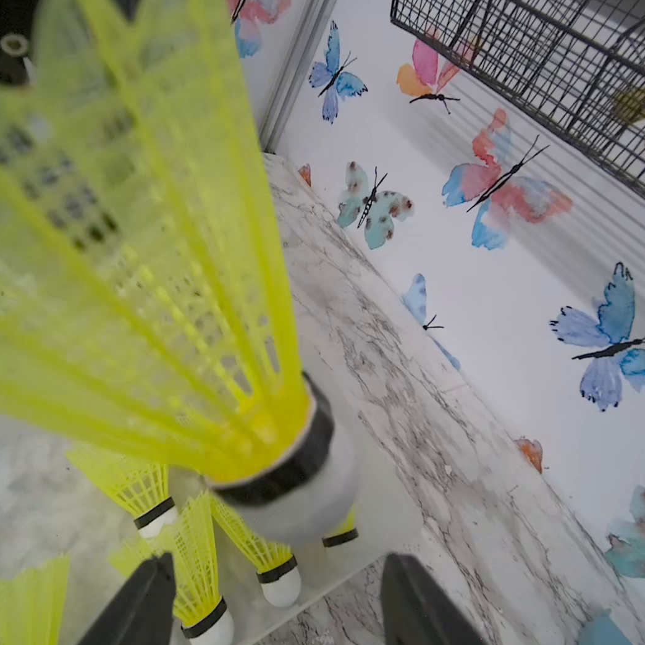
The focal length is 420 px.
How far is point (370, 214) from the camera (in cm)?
64.2
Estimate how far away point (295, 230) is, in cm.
61.2
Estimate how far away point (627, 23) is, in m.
0.39
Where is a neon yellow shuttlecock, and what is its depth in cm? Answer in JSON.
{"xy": [188, 539], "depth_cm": 22.4}
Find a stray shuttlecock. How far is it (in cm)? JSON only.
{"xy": [134, 480], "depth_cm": 24.2}
